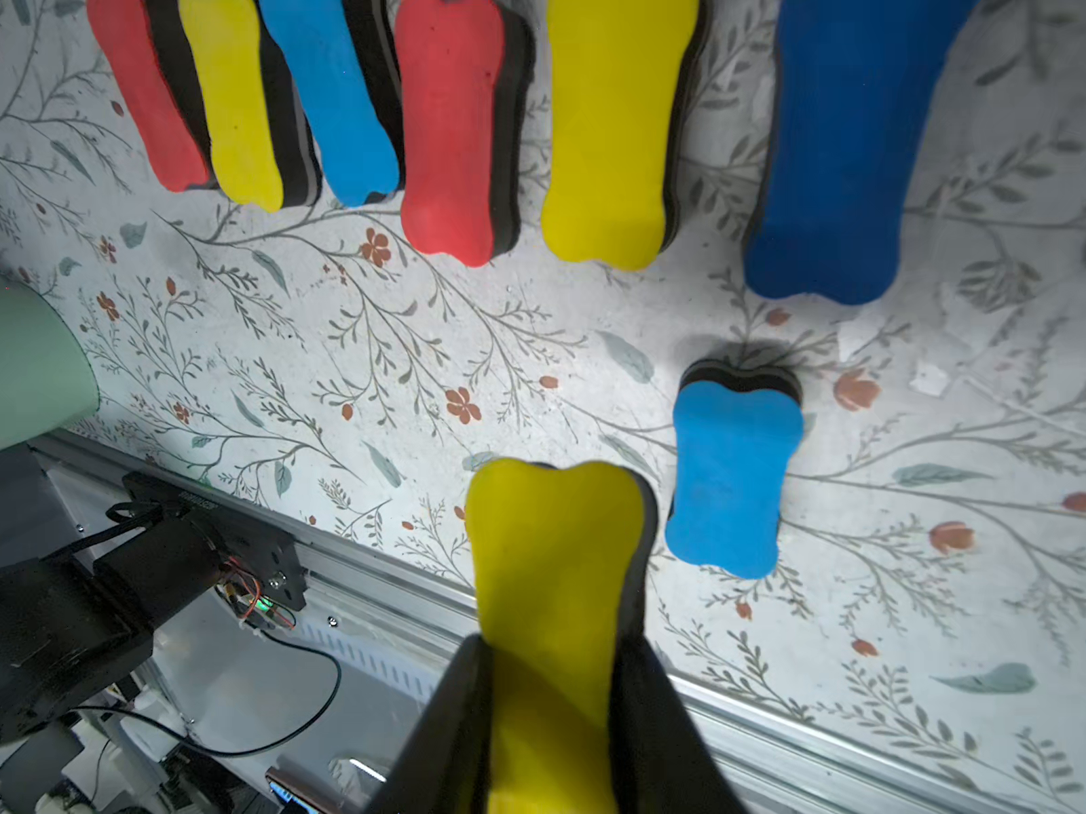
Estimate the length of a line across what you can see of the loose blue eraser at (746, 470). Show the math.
Physical size ≈ 3.4 cm
Edge pixels: (677, 463), (784, 474)
Size in pixels = √((784 − 677)² + (474 − 463)²) = 108 px
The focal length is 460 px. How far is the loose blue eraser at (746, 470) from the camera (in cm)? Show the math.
Distance from the camera = focal length × physical size / size in pixels = 460 × 3.4 / 108 = 14.5 cm
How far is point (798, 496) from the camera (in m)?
0.165
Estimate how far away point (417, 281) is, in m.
0.194
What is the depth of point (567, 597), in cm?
8.6
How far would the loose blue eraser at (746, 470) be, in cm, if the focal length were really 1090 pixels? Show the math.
Distance from the camera = focal length × physical size / size in pixels = 1090 × 3.4 / 108 = 34.3 cm
